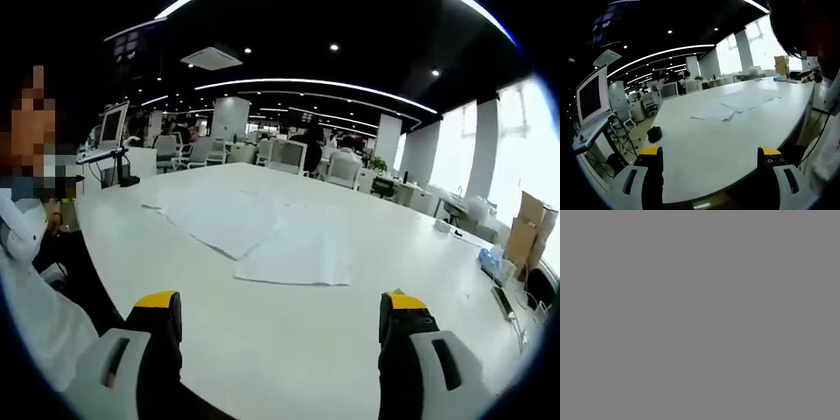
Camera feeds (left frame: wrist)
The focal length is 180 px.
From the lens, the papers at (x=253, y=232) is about 42.5 cm away.
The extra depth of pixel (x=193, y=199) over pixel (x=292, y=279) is 24.8 cm.
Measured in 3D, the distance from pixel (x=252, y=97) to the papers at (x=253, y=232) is 643.7 cm.
